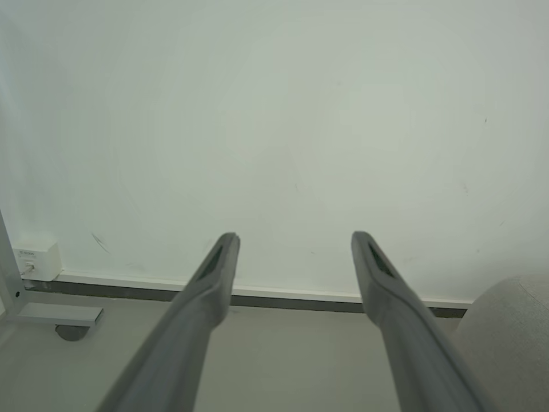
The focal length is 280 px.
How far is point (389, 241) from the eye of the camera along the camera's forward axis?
733 mm

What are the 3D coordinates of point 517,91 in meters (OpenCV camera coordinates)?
(0.545, -0.259, 0.588)

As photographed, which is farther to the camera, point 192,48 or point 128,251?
point 128,251

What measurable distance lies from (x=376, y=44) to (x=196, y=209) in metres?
0.53

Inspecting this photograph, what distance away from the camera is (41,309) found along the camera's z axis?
0.61 meters

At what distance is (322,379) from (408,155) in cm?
56.1

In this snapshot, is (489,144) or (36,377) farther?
(489,144)

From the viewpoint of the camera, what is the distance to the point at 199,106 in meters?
0.59

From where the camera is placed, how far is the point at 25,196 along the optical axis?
25.59 inches

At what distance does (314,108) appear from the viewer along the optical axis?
0.60 metres

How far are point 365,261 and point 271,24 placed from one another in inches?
22.60

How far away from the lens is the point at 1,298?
22.24 inches

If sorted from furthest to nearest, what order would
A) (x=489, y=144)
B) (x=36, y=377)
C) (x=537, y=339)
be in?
(x=489, y=144)
(x=36, y=377)
(x=537, y=339)

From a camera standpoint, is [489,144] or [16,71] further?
[489,144]

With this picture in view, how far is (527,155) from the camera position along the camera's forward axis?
647 millimetres

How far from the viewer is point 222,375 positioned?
0.61 m

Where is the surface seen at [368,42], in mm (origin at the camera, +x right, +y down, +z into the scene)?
(185, -324, 549)

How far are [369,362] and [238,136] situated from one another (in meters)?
0.64

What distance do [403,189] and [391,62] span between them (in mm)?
288

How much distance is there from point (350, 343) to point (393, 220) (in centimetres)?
35.0

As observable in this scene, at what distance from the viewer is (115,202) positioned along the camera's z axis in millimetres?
664

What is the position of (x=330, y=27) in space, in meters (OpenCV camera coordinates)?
(0.108, -0.342, 0.538)

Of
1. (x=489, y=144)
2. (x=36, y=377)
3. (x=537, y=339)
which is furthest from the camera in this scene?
(x=489, y=144)
